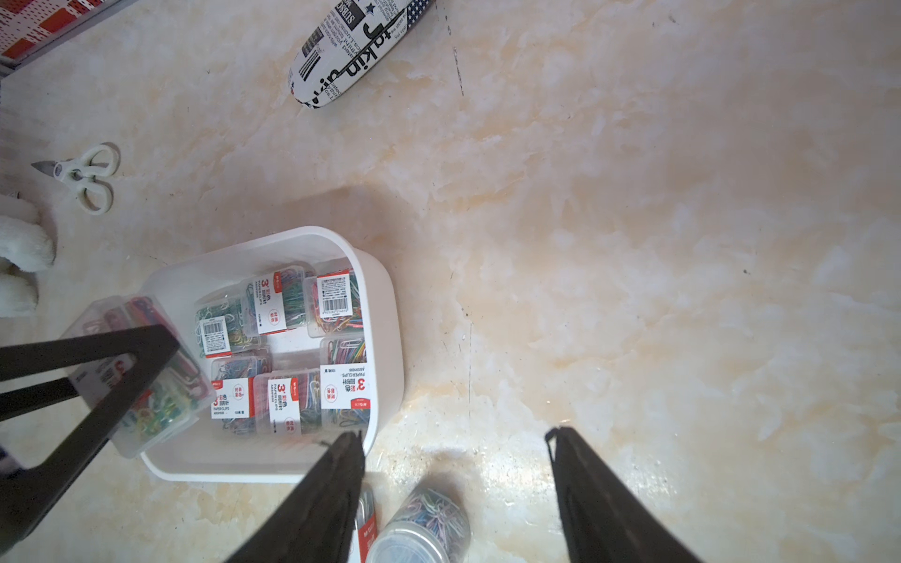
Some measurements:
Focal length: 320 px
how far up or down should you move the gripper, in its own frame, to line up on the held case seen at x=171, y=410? The gripper should go 45 millimeters down.
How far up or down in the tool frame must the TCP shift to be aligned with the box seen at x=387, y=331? Go 51 millimeters down.
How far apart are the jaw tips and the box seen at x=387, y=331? 149 millimeters.
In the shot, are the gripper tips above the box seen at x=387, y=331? No.
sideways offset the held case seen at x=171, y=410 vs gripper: 150 millimeters to the left, roughly.
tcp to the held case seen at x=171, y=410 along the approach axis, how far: Roughly 56 millimeters.
